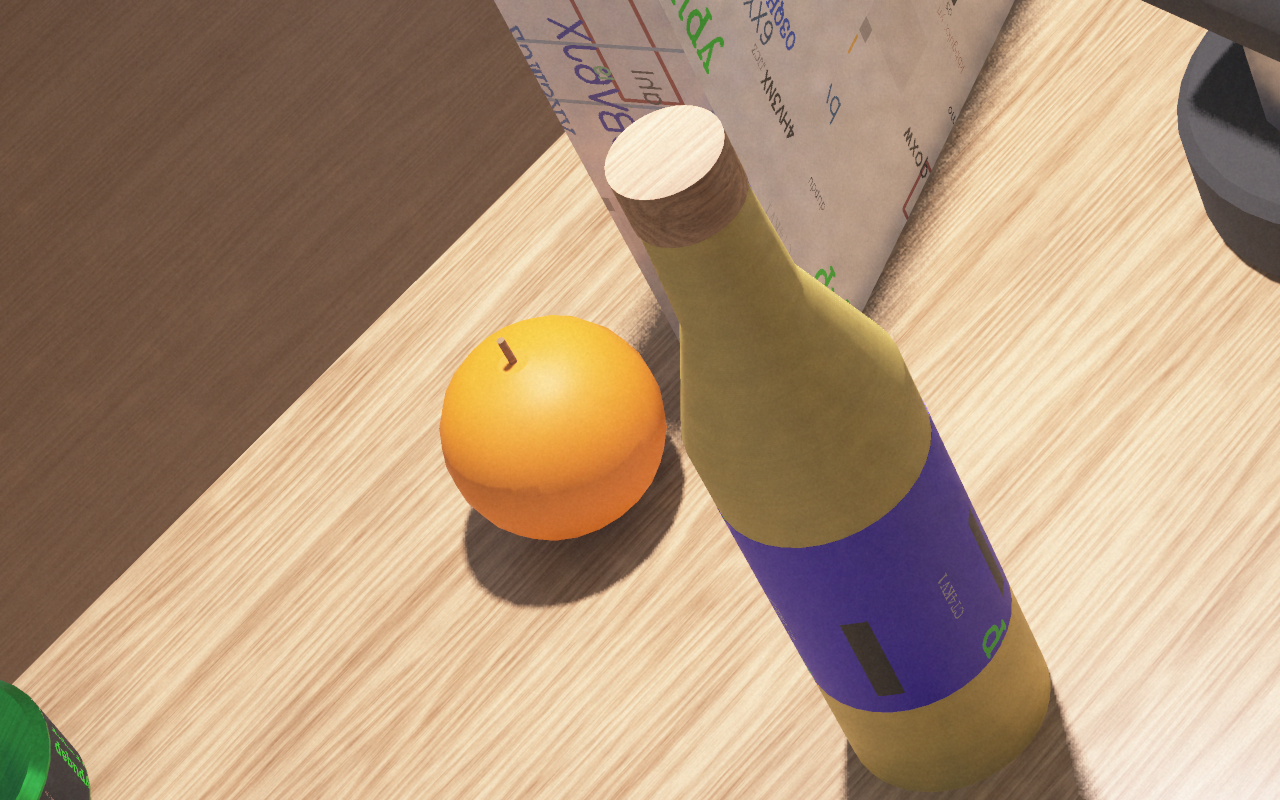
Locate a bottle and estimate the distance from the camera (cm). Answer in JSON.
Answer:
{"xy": [831, 475], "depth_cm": 81.1}

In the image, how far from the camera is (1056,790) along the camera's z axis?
2.942ft

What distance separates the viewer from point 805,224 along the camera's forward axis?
1000mm

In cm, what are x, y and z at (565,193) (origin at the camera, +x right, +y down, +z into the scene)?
(-2.6, -7.1, 112.6)

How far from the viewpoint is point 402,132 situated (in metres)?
2.702

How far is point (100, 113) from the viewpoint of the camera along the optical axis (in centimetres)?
286.8

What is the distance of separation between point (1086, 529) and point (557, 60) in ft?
0.676

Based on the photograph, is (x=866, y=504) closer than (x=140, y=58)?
Yes

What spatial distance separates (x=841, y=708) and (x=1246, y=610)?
0.118m

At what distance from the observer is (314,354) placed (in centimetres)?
256.7

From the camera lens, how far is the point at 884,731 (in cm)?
89.2

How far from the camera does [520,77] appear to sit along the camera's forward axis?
105.97 inches

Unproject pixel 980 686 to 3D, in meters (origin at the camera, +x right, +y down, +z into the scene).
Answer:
(0.092, 0.077, 0.884)

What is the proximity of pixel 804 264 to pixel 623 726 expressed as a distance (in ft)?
0.501

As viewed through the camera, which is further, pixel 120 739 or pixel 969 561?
pixel 120 739

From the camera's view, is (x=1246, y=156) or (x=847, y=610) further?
(x=1246, y=156)

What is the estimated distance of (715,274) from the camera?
2.551 feet

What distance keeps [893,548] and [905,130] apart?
247 mm
